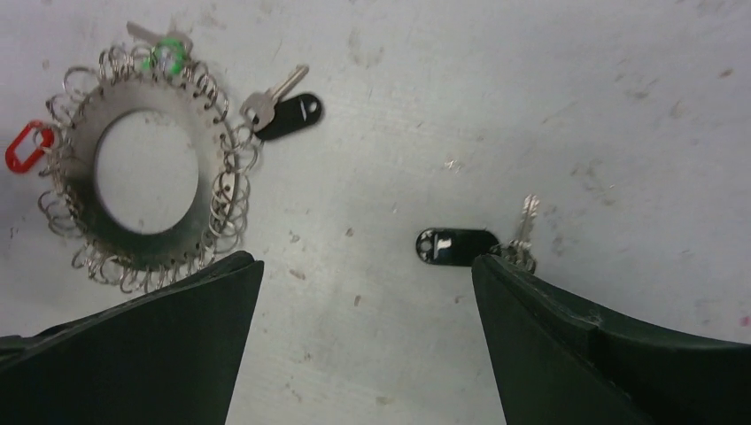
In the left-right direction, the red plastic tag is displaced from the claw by 0.26 m to the left.
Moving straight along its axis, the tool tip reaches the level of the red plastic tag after 0.13 m.
